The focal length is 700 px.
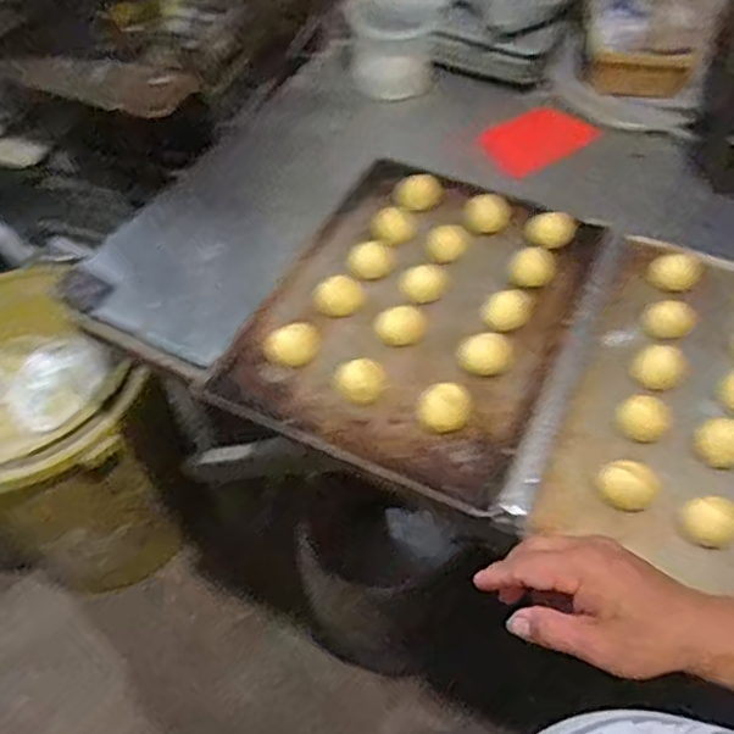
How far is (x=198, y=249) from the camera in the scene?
2.861 feet

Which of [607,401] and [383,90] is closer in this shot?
[607,401]

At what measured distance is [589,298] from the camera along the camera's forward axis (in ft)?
2.646

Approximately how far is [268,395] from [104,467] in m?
0.581

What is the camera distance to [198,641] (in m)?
1.444

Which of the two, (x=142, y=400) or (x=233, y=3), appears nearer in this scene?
(x=233, y=3)

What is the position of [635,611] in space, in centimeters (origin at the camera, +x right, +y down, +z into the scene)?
(16.5, 15.0, 42.9)

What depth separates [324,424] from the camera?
0.700 metres

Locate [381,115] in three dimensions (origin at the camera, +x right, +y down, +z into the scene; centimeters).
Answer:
(2.3, -41.5, 115.5)

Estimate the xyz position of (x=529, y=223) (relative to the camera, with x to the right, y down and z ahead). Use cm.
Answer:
(20.4, -18.0, 87.9)

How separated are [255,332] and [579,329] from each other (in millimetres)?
365

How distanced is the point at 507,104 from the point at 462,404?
0.620 meters

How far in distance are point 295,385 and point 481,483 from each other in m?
0.212

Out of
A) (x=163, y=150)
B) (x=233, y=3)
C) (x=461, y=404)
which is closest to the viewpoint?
(x=461, y=404)

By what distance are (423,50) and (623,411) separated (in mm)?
674

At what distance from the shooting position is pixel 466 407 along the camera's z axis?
0.681 meters

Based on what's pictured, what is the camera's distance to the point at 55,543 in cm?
122.7

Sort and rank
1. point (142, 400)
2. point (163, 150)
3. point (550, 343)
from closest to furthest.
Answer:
point (550, 343) → point (142, 400) → point (163, 150)

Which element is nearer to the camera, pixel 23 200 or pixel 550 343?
pixel 550 343

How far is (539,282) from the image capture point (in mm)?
816

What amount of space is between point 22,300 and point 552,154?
944 millimetres

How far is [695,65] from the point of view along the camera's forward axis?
1.046 meters

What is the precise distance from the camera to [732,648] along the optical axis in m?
0.414
